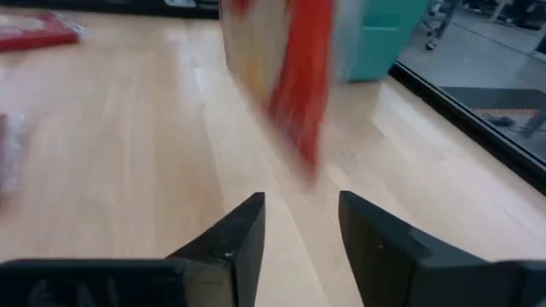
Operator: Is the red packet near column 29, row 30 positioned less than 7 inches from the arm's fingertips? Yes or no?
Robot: no
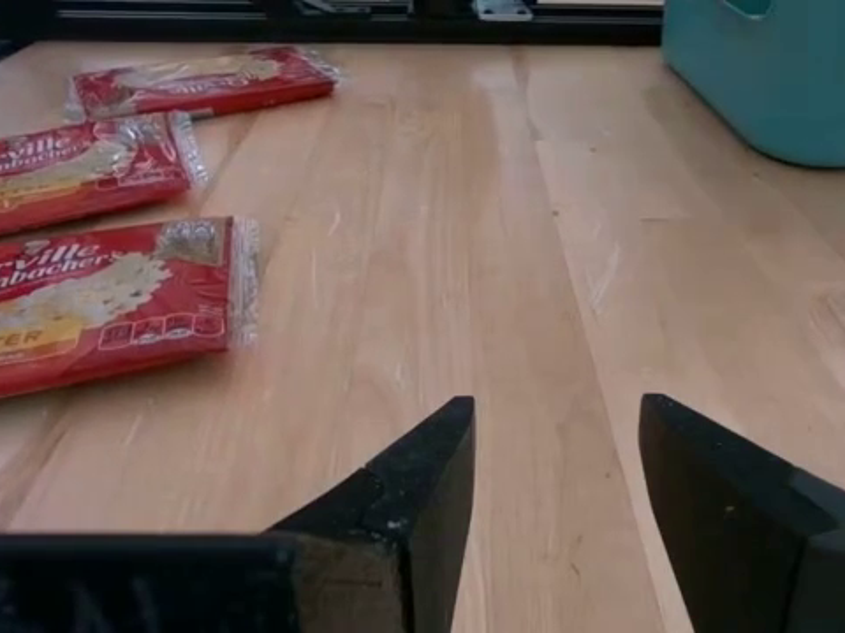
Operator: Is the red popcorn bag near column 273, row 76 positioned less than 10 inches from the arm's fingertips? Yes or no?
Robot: no
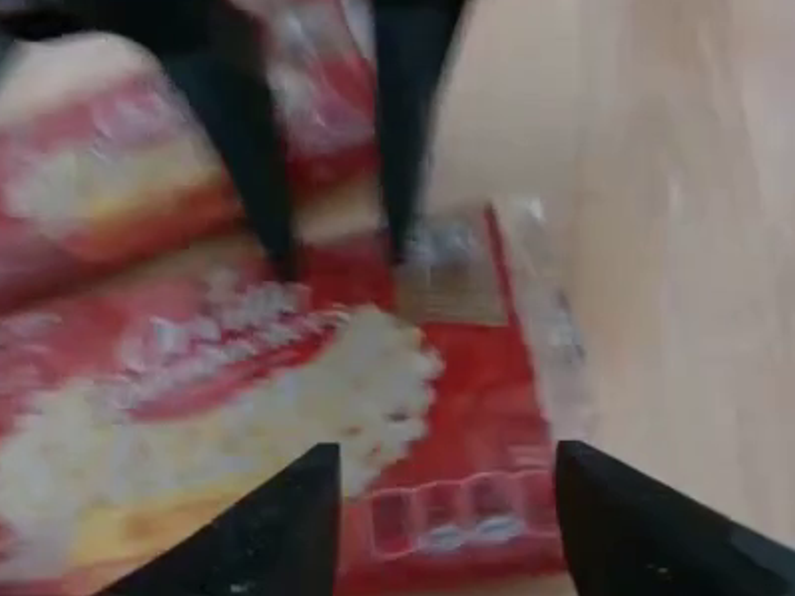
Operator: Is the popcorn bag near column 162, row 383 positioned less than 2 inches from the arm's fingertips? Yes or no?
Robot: no
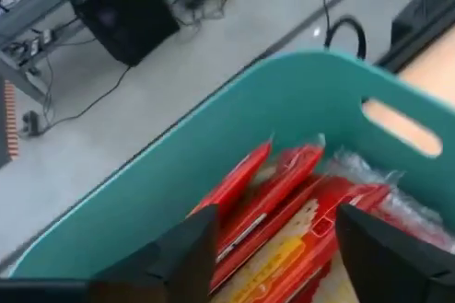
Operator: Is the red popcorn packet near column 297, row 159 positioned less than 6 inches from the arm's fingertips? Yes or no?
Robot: yes
